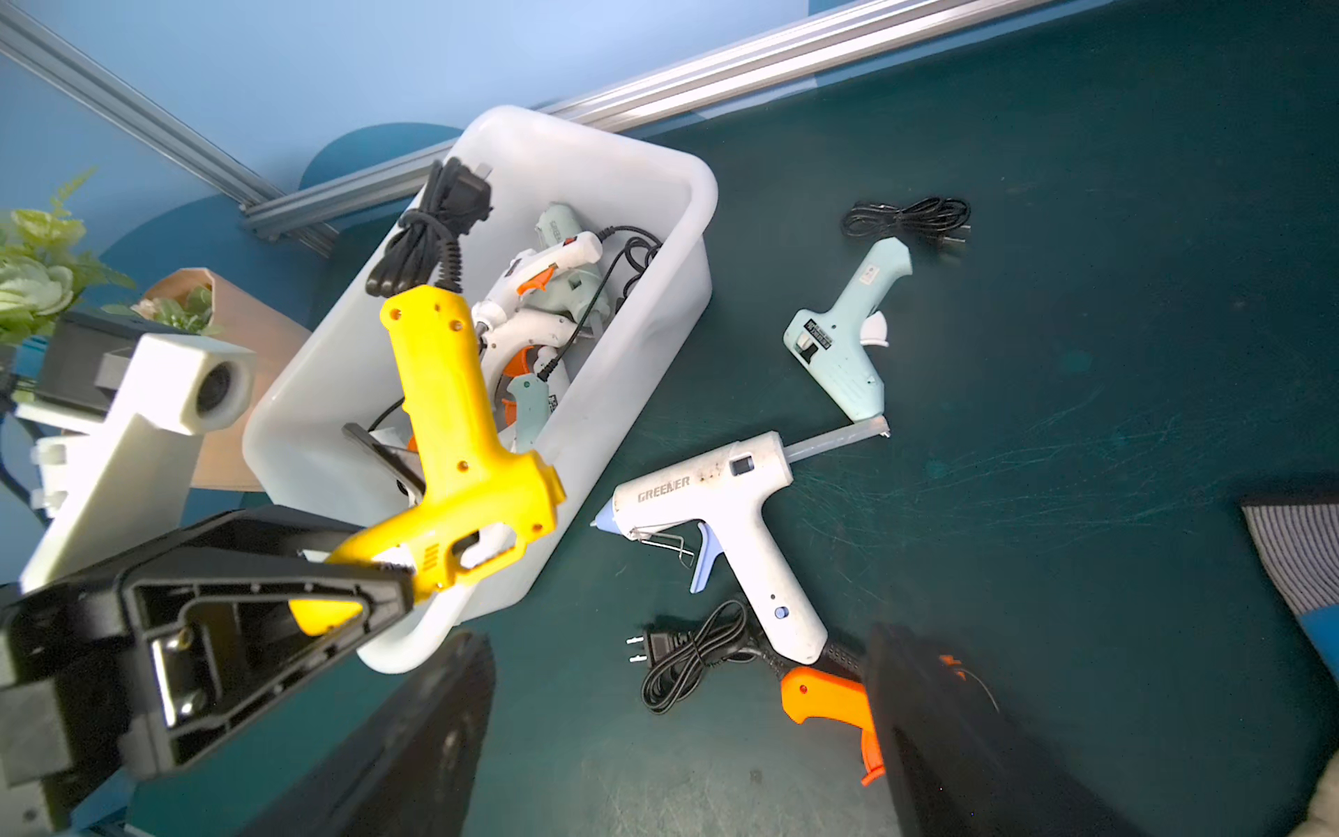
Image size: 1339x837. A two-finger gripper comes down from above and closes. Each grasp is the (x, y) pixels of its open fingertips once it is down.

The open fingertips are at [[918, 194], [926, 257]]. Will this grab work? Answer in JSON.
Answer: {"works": true}

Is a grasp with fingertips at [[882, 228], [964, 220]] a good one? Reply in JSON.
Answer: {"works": false, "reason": "slips"}

